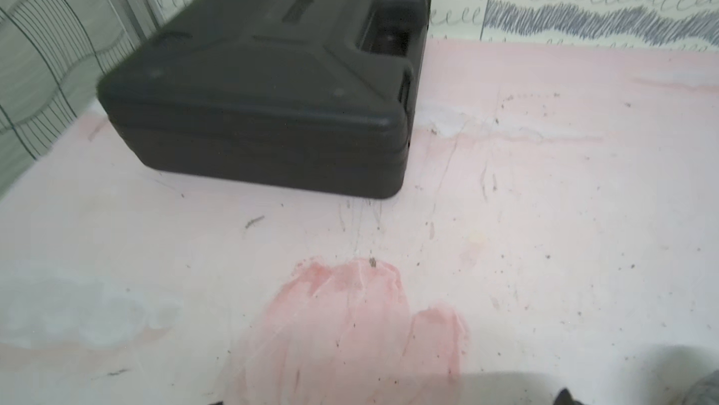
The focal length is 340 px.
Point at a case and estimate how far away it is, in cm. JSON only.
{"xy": [267, 90], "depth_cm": 19.9}
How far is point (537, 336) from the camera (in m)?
0.182
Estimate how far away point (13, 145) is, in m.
0.286
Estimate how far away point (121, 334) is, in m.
0.182
